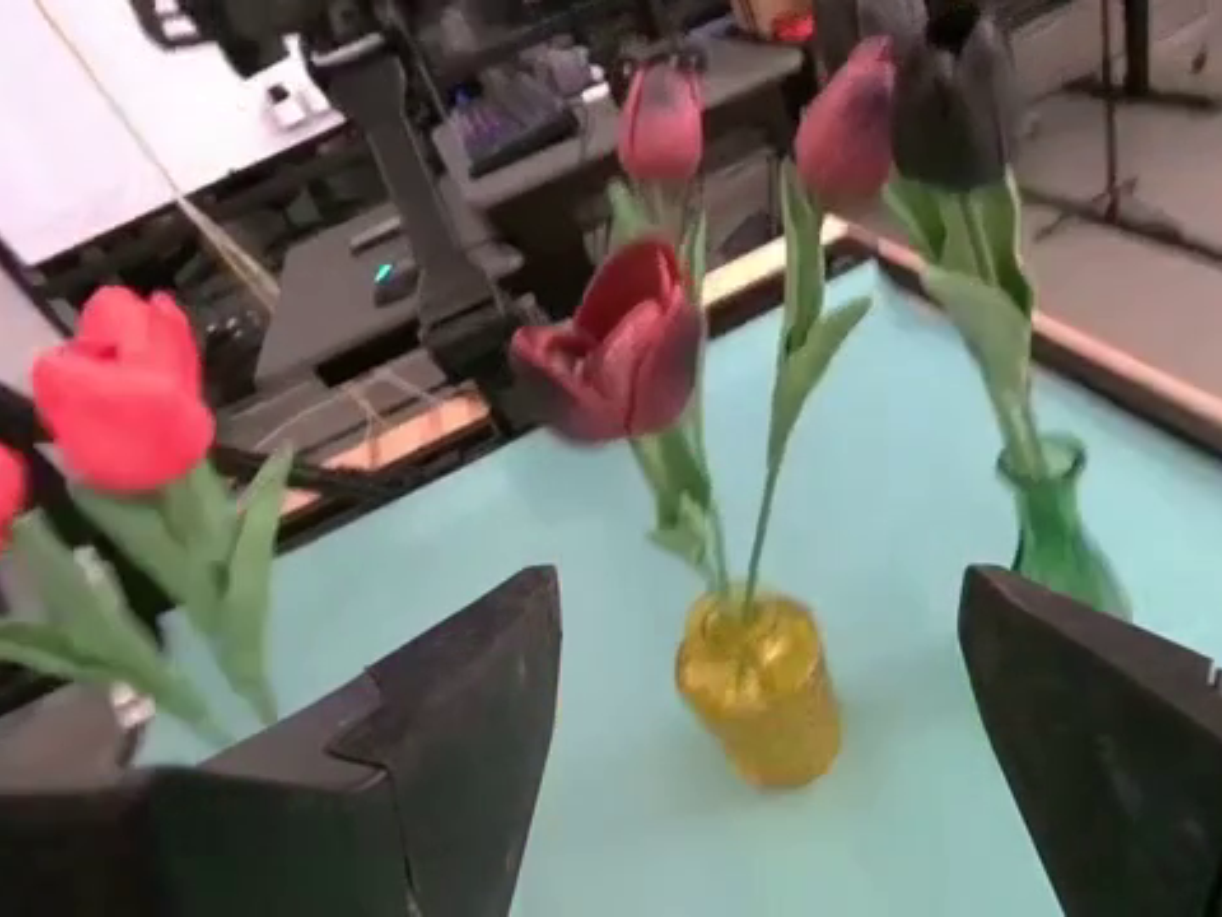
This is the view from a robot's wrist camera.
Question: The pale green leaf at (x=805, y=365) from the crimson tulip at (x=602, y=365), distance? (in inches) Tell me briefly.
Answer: It comes to 4.7 inches.

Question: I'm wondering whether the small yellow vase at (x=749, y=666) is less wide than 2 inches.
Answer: No

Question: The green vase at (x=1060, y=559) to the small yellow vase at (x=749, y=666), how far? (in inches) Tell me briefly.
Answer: 5.9 inches or so.

